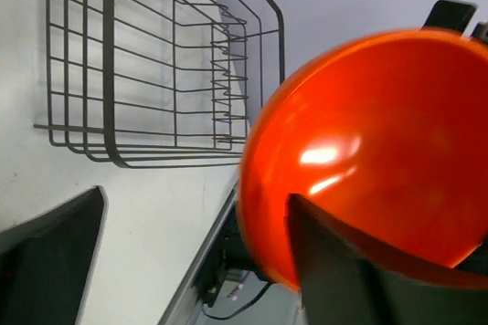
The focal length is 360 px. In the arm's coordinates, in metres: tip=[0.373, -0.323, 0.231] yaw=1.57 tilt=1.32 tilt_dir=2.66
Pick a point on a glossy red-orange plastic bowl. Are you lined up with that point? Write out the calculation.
Glossy red-orange plastic bowl: pixel (384, 131)
Going straight down, the gripper lands at: (194, 198)
Gap right in the image ≈ 0.043 m
Gap up in the image ≈ 0.030 m
Image right, in the arm's axes = (cos(yaw), sin(yaw)) = (cos(1.57), sin(1.57)) = (0.001, 1.000)
Image up, in the arm's axes = (-sin(yaw), cos(yaw)) = (-1.000, 0.001)
Move = gap right * image right + gap up * image up = 0.043 * (0.001, 1.000) + 0.030 * (-1.000, 0.001) = (-0.030, 0.043) m
Target = tip + move = (0.373, -0.323) + (-0.030, 0.043) = (0.343, -0.280) m
Distance to move = sqrt((-0.030)^2 + 0.043^2) = 0.052 m
Lined up (within 0.02 m)? 0.052 >= 0.02, so no
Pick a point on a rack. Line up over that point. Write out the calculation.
Rack: pixel (160, 68)
Going straight down, the gripper lands at: (194, 198)
Gap right in the image ≈ 0.235 m (measured in the arm's xy plane; from this camera angle, the point appears left of the landing spot)
Gap up in the image ≈ 0.183 m
Image right, in the arm's axes = (cos(yaw), sin(yaw)) = (cos(1.57), sin(1.57)) = (0.001, 1.000)
Image up, in the arm's axes = (-sin(yaw), cos(yaw)) = (-1.000, 0.001)
Move = gap right * image right + gap up * image up = 0.235 * (0.001, 1.000) + 0.183 * (-1.000, 0.001) = (-0.183, 0.235) m
Target = tip + move = (0.373, -0.323) + (-0.183, 0.235) = (0.190, -0.088) m
Distance to move = sqrt((-0.183)^2 + 0.235^2) = 0.298 m
Already lined up (within 0.02 m)? 0.298 >= 0.02, so no
